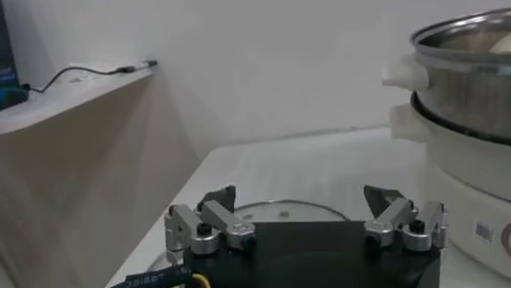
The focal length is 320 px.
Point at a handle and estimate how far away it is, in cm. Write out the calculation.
Location: (405, 73)
Edges: (382, 72), (427, 72)
Span in pixels = 427 − 382 = 45 px
Actual span ≈ 4.5 cm
Distance = focal length × actual span ÷ span in pixels = 320 × 4.5 ÷ 45 = 32.0 cm
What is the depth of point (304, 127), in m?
0.709
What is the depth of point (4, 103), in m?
0.493
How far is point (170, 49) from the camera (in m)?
0.694
